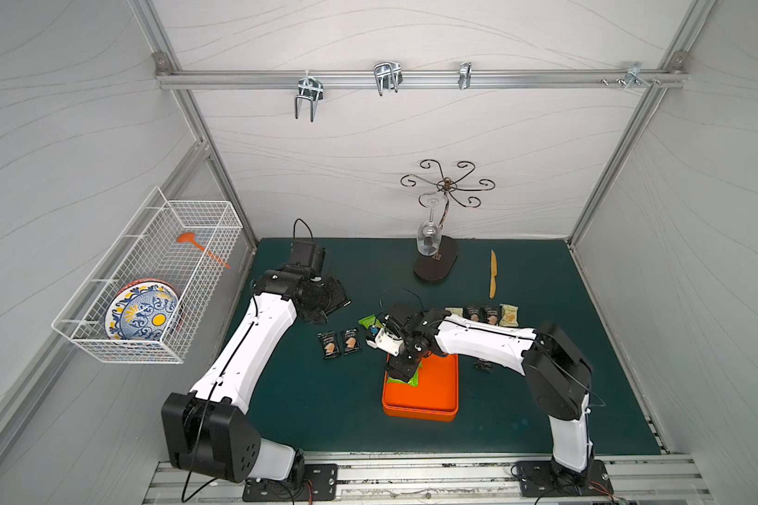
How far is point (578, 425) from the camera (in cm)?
55.5
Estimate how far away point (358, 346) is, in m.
0.954
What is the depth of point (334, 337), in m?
0.973
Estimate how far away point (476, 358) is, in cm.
59.3
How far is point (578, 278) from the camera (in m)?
1.146
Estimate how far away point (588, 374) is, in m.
0.536
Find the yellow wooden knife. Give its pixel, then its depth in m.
(493, 265), 1.165 m
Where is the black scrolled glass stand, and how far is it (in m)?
(434, 268), 1.155 m
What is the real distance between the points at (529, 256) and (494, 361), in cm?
73.4
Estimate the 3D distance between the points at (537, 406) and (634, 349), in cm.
64.2
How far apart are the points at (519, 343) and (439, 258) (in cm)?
65.4
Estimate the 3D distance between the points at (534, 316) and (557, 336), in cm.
53.7
